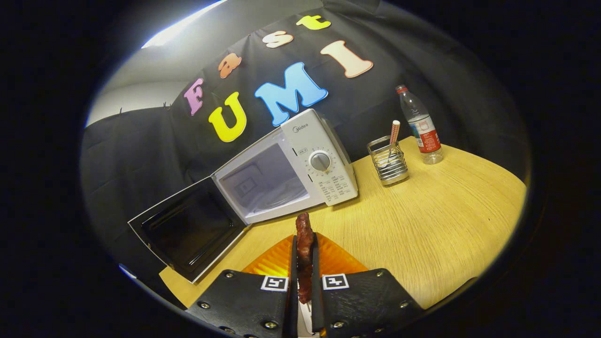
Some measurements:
What distance is pixel column 178, row 143 from the camera at in mm? Number only.
914
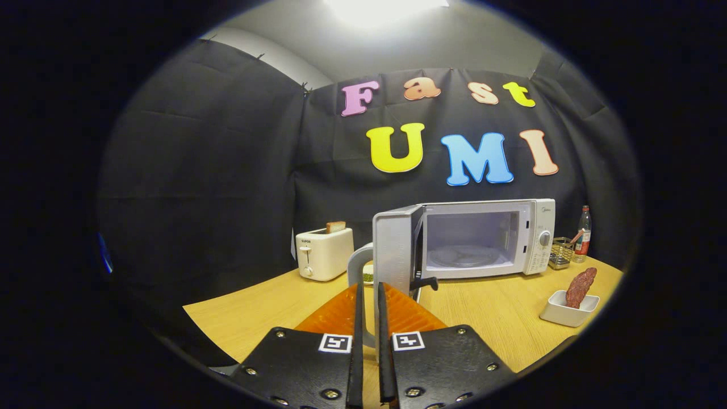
What distance is pixel column 353, row 82 from the camera at in mm? Number only.
988
